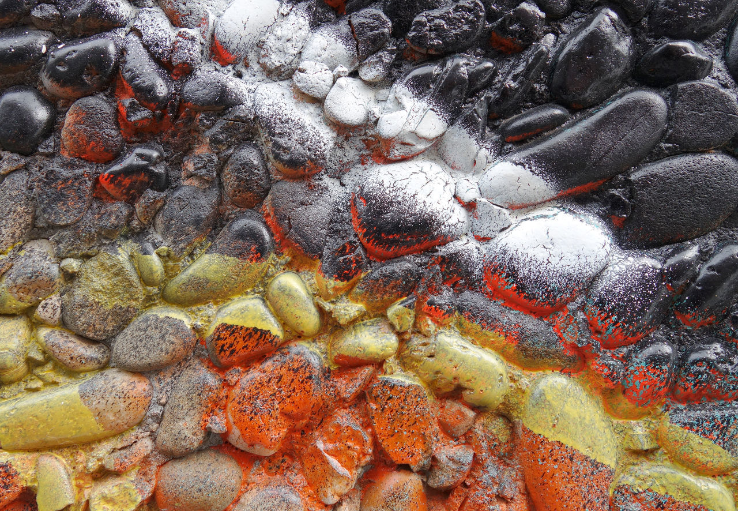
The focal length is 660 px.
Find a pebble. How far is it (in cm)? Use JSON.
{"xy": [583, 152], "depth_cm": 23.1}
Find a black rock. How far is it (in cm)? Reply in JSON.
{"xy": [593, 60], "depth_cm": 22.6}
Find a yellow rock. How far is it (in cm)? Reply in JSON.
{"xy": [458, 368], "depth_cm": 23.1}
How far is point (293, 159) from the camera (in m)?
0.23
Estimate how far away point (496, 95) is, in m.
0.23
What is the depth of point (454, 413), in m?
0.23
